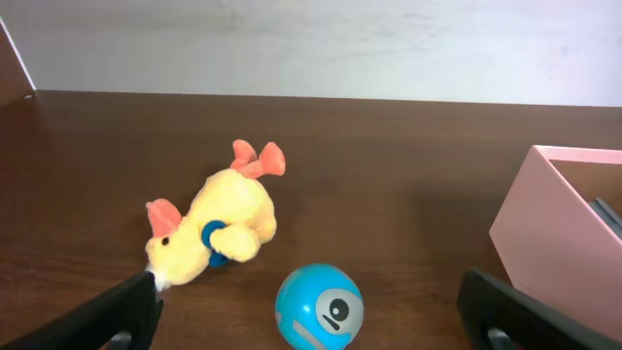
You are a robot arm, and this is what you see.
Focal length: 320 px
Question: Sweeping your gaze down the frame from its upper edge, which would you notice first, the blue ball or the yellow plush duck? Answer in JSON.
Answer: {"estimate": "the yellow plush duck"}

Question: Suppose the yellow plush duck was accidentally set down in the blue ball's spot. To return it, should it go left or right in this view? Answer in JSON.
Answer: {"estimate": "left"}

Question: If the wrist rolled 180 degrees so the camera is upside down, would the blue ball show up to the right or left of the yellow plush duck? Answer in JSON.
Answer: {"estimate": "left"}

